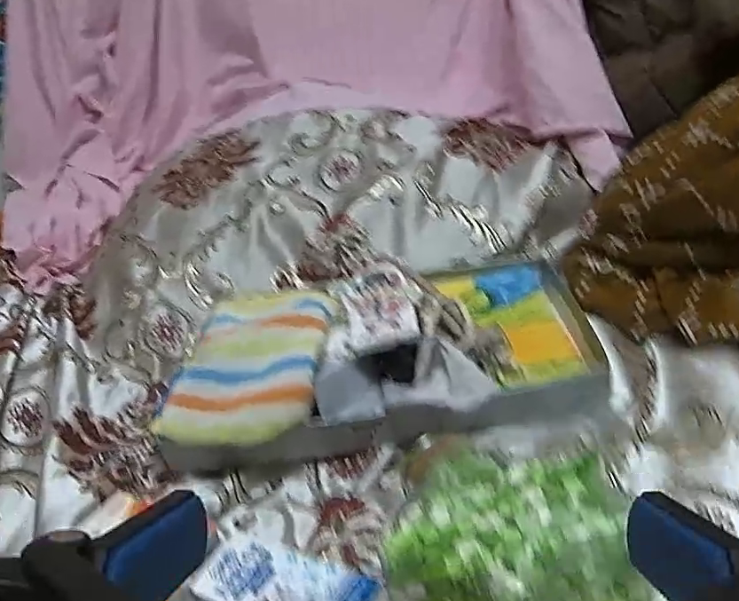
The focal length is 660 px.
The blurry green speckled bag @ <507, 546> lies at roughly 0.292m from the camera.
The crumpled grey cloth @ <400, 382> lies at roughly 0.492m from the camera.
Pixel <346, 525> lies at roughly 0.391m from the camera.
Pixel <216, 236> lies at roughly 0.750m from the camera.
